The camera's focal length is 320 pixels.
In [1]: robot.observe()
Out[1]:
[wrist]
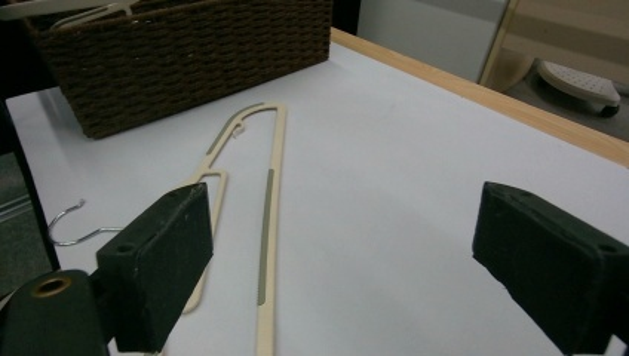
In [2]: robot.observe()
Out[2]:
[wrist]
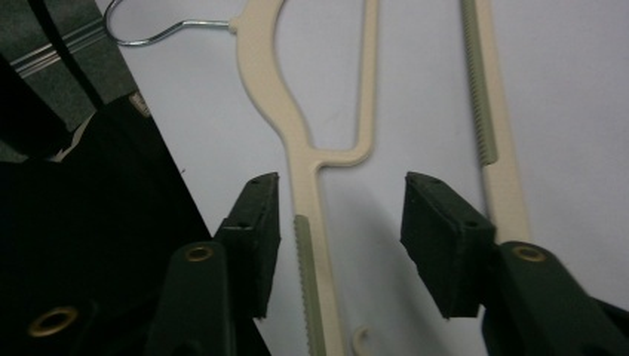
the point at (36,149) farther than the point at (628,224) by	26.6 centimeters
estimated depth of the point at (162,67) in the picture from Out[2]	16.3 centimeters
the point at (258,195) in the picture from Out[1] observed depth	31.9 centimeters
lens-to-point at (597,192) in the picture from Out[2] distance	12.1 centimeters
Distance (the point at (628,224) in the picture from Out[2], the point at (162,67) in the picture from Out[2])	20.9 centimeters
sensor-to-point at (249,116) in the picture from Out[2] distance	14.7 centimeters
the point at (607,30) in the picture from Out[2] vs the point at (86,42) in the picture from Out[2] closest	The point at (607,30) in the picture from Out[2]
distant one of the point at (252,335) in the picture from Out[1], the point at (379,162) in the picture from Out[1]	The point at (379,162) in the picture from Out[1]
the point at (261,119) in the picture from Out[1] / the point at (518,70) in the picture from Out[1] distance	171.0 centimeters
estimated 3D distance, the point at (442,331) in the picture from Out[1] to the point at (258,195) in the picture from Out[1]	19.5 centimeters
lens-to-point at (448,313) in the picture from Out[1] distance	23.2 centimeters
